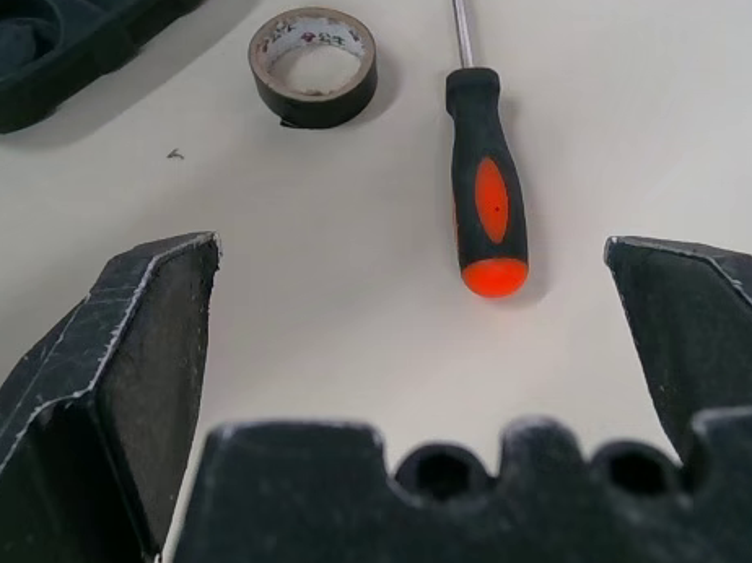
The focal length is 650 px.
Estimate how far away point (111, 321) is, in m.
0.067
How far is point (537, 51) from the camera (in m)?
0.290
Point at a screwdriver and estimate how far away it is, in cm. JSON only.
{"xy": [487, 189], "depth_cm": 23.4}
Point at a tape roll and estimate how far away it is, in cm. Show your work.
Pixel: (295, 28)
Endpoints: (313, 7), (313, 127)
Apparent span = 127 - 7 = 120 px
Physical span ≈ 5.3 cm
Distance = focal length * physical span / apparent span = 650 * 5.3 / 120 = 28.7 cm
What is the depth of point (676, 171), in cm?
25.7
